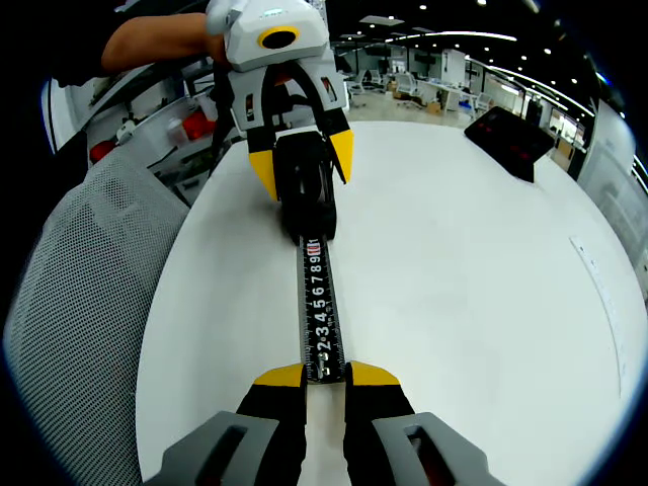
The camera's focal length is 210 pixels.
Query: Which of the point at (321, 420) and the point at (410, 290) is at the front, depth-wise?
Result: The point at (321, 420) is closer.
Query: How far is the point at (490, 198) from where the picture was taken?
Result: It's roughly 22.1 cm from the lens.
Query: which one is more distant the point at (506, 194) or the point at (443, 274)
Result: The point at (506, 194) is further.
